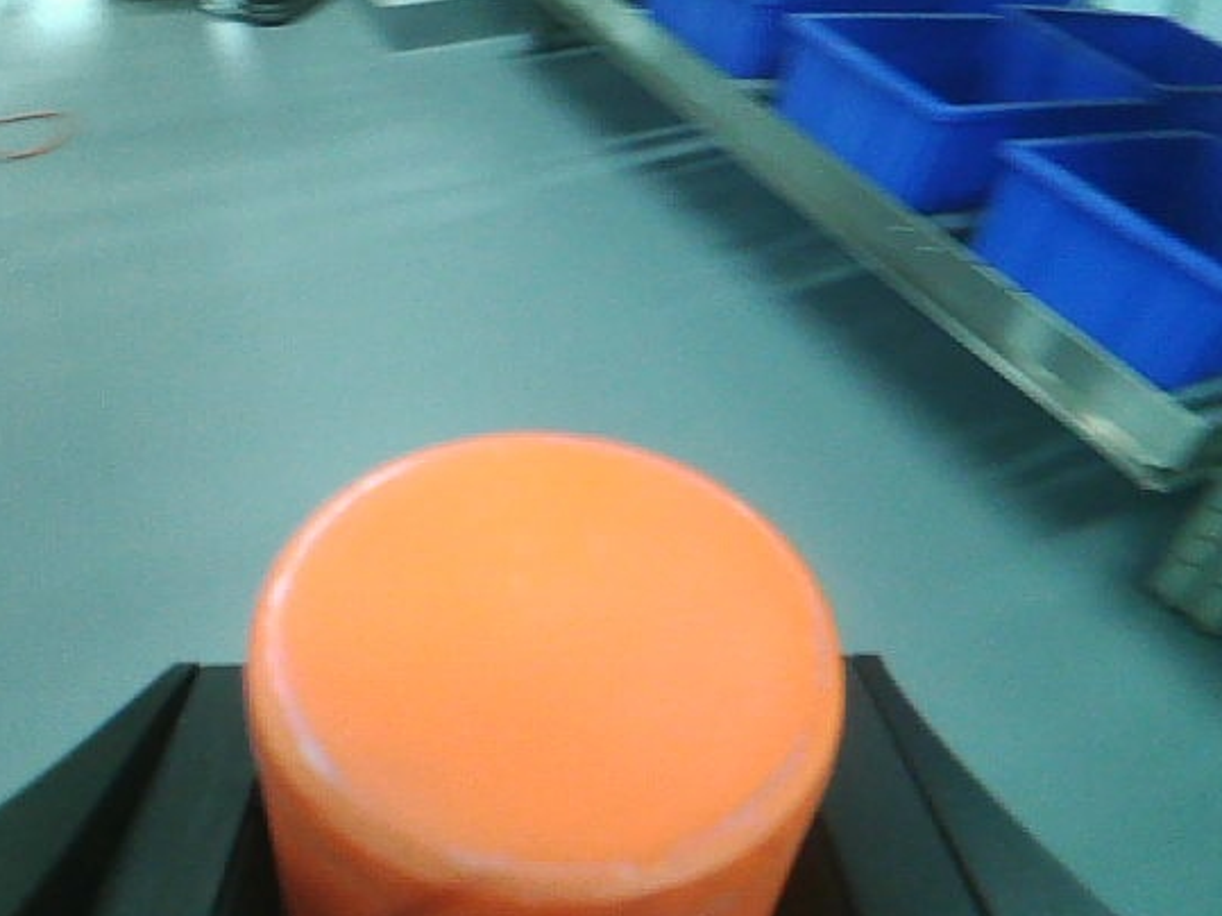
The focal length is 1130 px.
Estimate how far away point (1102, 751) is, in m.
1.356
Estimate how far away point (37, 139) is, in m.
2.421
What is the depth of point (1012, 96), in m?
1.871
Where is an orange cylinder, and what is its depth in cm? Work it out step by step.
Location: (547, 665)
Endpoints: (248, 719), (842, 719)
Size in pixels = 842 − 248 = 594 px
True size ≈ 4.8 cm
Depth = focal length × true size / size in pixels = 1130 × 4.8 / 594 = 9.1 cm
